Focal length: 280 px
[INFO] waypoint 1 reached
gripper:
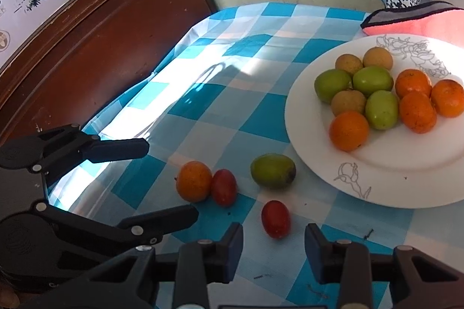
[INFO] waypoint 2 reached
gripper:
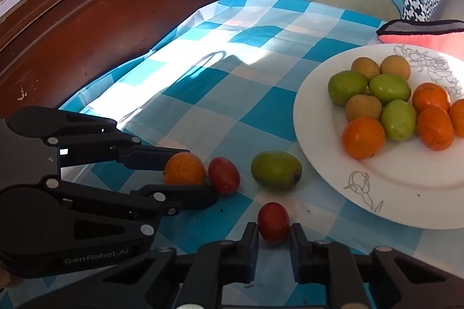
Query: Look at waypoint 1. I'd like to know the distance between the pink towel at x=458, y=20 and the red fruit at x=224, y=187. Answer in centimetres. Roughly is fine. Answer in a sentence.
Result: The 3D distance between the pink towel at x=458, y=20 and the red fruit at x=224, y=187 comes to 30 centimetres.
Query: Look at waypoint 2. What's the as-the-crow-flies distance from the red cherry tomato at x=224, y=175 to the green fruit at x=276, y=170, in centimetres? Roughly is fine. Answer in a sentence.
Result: The red cherry tomato at x=224, y=175 and the green fruit at x=276, y=170 sit about 4 centimetres from each other.
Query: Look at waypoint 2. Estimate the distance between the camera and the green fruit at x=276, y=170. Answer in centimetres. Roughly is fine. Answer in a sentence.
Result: The range from the camera to the green fruit at x=276, y=170 is 18 centimetres.
